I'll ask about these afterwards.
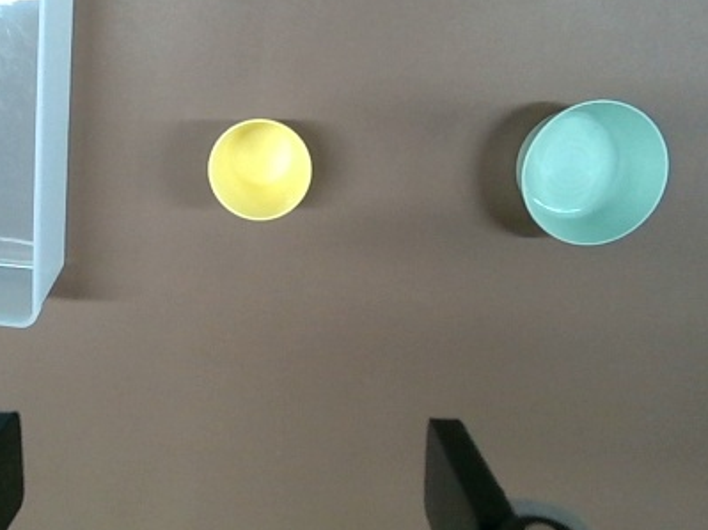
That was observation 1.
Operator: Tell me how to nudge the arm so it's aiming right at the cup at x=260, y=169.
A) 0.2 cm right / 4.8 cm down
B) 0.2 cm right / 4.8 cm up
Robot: B
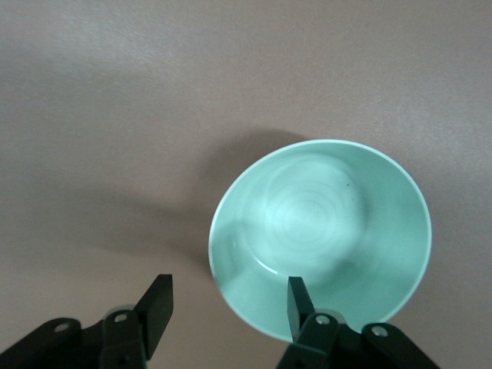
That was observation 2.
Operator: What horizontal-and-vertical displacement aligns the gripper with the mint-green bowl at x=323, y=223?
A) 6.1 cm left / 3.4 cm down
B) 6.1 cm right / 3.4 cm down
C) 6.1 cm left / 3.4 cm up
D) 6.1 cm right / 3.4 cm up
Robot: D
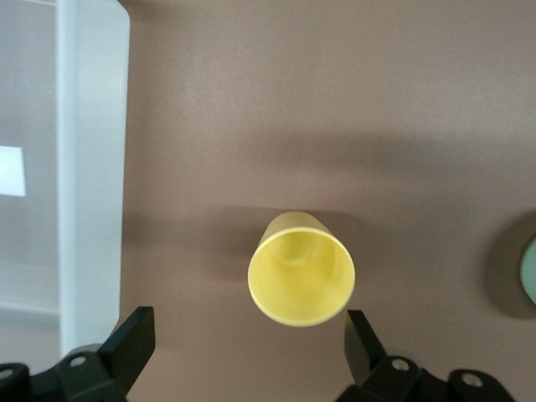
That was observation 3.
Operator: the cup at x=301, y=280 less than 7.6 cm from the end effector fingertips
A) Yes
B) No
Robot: B
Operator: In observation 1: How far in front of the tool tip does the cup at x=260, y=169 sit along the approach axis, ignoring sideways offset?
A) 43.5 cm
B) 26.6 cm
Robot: A
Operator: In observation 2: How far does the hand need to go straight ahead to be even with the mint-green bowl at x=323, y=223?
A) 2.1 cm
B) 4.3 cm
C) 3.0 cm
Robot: B
